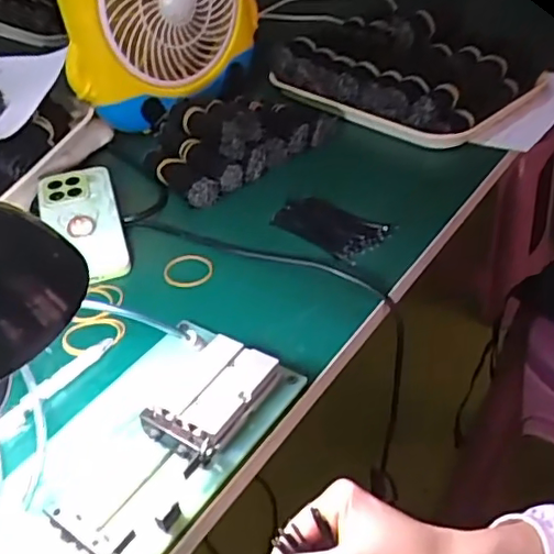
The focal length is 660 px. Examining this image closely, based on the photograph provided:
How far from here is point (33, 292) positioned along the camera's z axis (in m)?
0.331

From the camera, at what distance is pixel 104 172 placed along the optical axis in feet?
2.243

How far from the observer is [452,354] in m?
1.403

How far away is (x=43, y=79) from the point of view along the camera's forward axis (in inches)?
28.77

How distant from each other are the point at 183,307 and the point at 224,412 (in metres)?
0.144

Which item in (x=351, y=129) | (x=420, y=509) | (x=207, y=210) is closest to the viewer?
(x=207, y=210)

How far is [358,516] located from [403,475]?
838 mm

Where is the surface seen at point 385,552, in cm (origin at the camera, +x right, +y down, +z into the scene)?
(6.2, 15.9, 38.2)

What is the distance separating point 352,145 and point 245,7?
0.221 meters

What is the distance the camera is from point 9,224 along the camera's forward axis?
12.57 inches

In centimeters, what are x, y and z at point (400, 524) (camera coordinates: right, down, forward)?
(7.4, 14.9, 39.7)

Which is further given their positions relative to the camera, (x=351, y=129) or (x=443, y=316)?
(x=443, y=316)

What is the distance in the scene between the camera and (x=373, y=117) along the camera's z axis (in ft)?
2.482

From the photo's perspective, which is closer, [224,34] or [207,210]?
[207,210]

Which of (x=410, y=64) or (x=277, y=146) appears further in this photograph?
(x=410, y=64)

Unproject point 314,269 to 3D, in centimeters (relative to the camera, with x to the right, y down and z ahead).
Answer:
(3.2, -0.6, 56.7)

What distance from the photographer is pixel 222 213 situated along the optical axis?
2.185 ft

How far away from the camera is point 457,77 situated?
2.515ft

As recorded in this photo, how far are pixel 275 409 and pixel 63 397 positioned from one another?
16.5 centimetres

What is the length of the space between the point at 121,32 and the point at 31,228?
0.475 metres

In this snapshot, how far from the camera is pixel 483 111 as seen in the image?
728 millimetres

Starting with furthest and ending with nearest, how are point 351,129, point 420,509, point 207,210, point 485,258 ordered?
1. point 485,258
2. point 420,509
3. point 351,129
4. point 207,210

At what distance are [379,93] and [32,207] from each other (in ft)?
1.310
